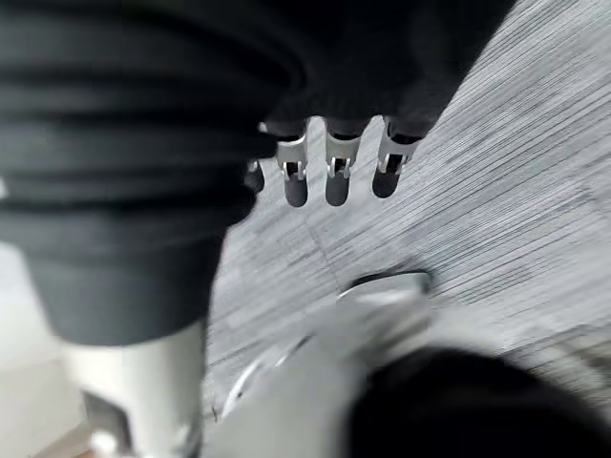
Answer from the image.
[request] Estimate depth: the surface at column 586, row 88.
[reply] about 0.460 meters
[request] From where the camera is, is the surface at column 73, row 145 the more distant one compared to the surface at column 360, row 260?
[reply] no
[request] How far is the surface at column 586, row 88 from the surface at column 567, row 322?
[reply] about 0.388 meters
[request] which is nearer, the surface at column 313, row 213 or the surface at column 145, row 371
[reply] the surface at column 145, row 371
